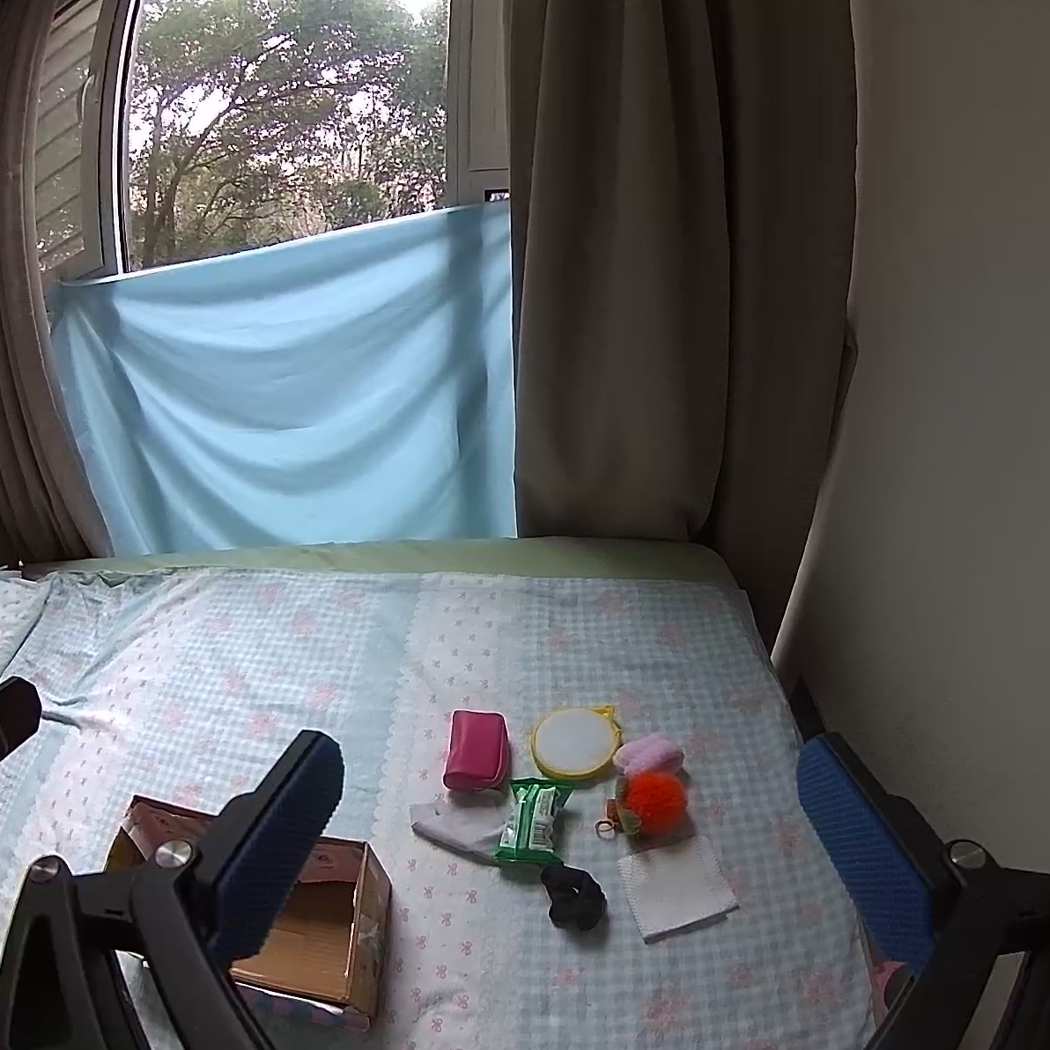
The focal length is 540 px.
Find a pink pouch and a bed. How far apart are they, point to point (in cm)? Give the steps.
Pink pouch: pixel (476, 750), depth ~ 61.3 cm
Bed: pixel (300, 652), depth ~ 78.2 cm
Gap in the image plane ~ 32.8 cm
Depth gap = 78.2 - 61.3 = 16.9 cm
Distance = sqrt(gap in the image plane**2 + depth gap**2) = sqrt(32.8**2 + 16.9**2) = 36.9 cm
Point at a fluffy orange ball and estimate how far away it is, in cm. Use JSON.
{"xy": [655, 802], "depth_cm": 53.4}
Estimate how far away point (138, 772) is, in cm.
57.1
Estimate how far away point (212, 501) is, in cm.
117.8
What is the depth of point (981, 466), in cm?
48.1
